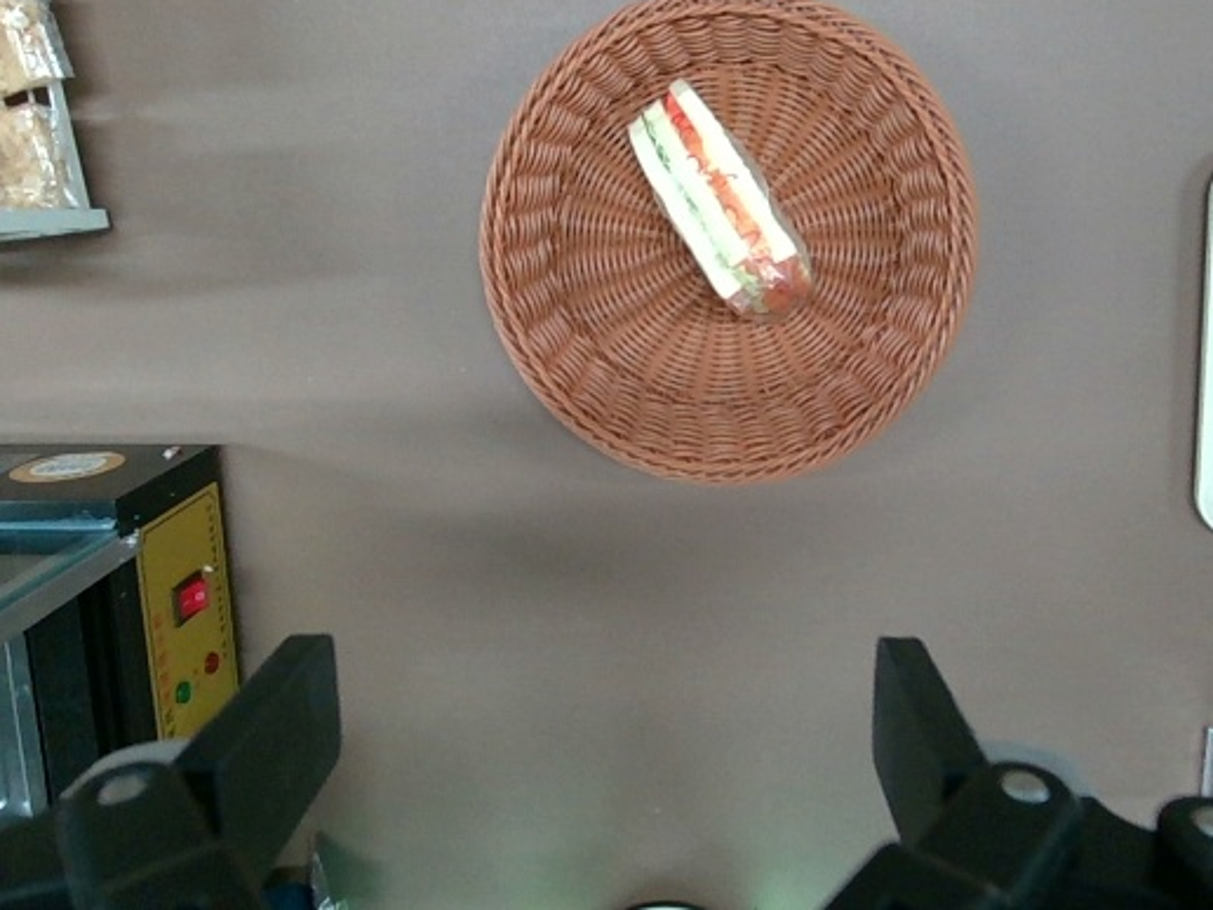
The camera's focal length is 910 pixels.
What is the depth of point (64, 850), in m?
0.095
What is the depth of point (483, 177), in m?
0.590
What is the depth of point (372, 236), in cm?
59.8
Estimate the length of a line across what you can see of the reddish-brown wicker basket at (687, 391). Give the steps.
Physical size: about 29.0 cm
Opposite edges: (483, 232), (974, 232)
Size in the image = 974 - 483 = 491 px
